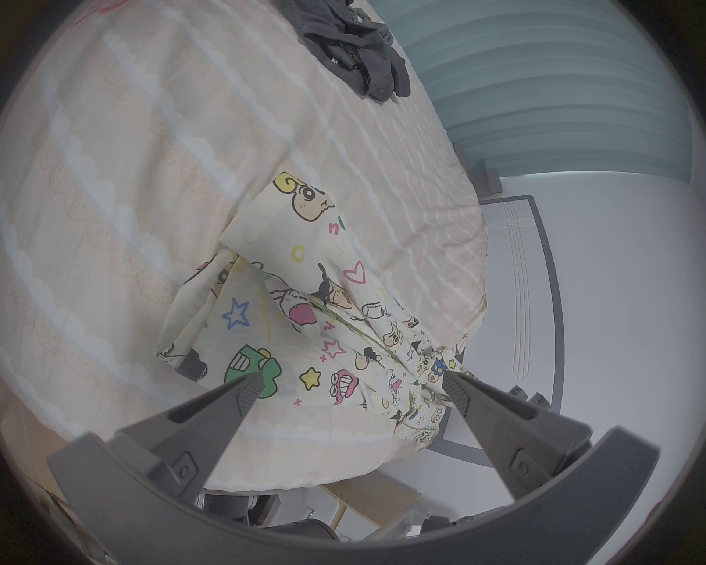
<question>What's the distance from my viewpoint to pixel x=247, y=194? Roughly is fine.</question>
<answer>Somewhere near 0.14 m.</answer>
<question>What's the distance from my viewpoint to pixel x=473, y=176? Roughly is fine.</question>
<answer>Somewhere near 1.19 m.</answer>
<question>What's the distance from my viewpoint to pixel x=288, y=114? Roughly is fine.</question>
<answer>Somewhere near 0.15 m.</answer>
<question>What's the distance from my viewpoint to pixel x=502, y=196? Roughly is fine.</question>
<answer>Somewhere near 1.03 m.</answer>
<question>What's the distance from my viewpoint to pixel x=355, y=344? Roughly is fine.</question>
<answer>Somewhere near 0.21 m.</answer>
<question>What's the distance from my viewpoint to pixel x=364, y=109? Roughly is fine.</question>
<answer>Somewhere near 0.26 m.</answer>
